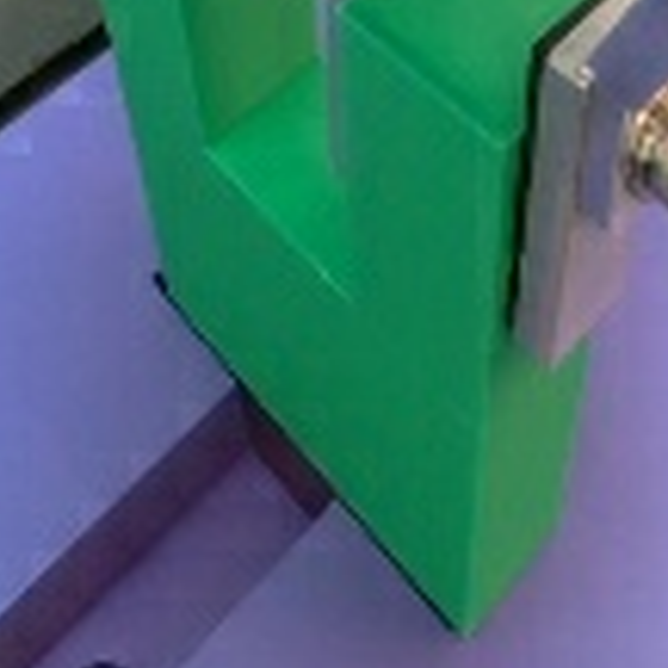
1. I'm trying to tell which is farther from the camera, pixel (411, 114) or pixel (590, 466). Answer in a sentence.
Pixel (590, 466) is more distant.
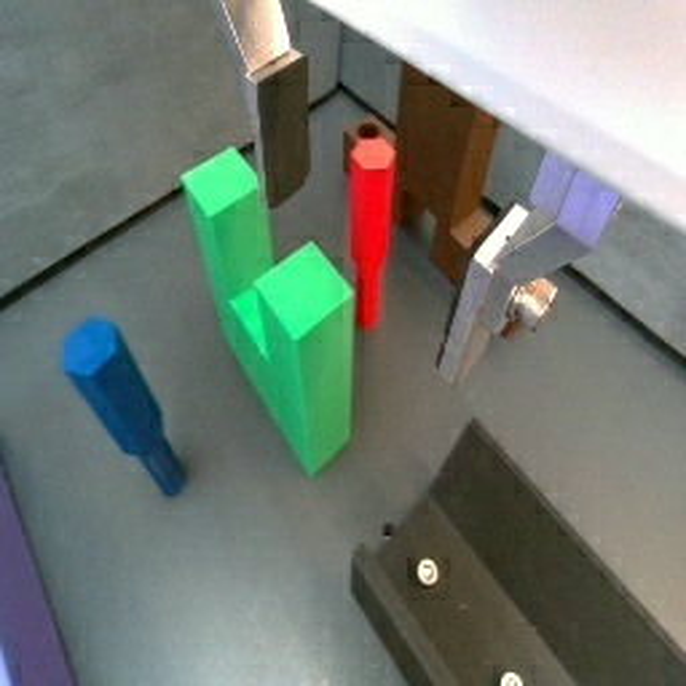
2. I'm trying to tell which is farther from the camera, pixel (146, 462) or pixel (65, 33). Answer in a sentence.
Pixel (65, 33) is more distant.
